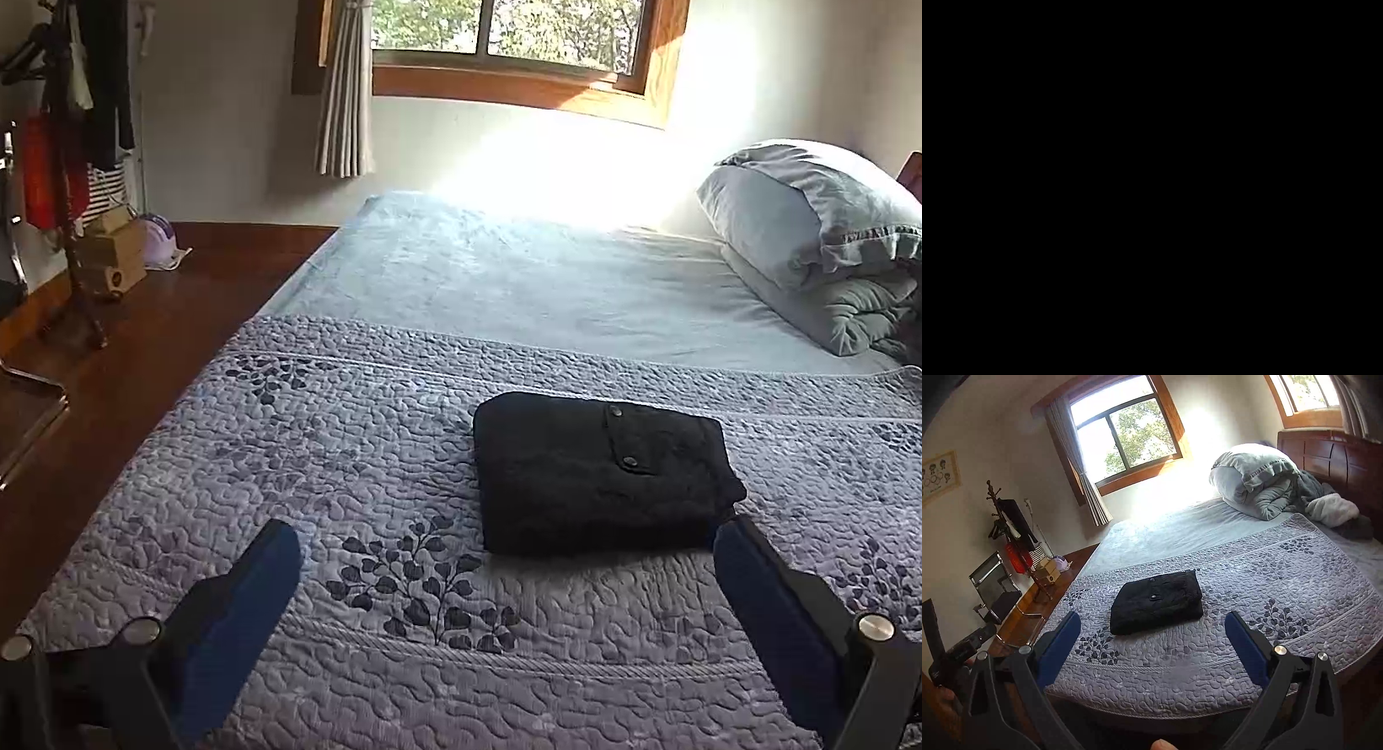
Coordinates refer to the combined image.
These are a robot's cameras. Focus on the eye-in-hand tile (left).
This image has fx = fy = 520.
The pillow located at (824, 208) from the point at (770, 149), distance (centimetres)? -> 40.3
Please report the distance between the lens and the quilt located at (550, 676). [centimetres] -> 42.7
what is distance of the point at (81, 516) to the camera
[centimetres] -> 107.0
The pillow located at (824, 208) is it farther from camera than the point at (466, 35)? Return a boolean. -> false
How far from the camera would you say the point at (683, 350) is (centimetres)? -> 101.9
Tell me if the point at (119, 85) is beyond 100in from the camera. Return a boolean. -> false
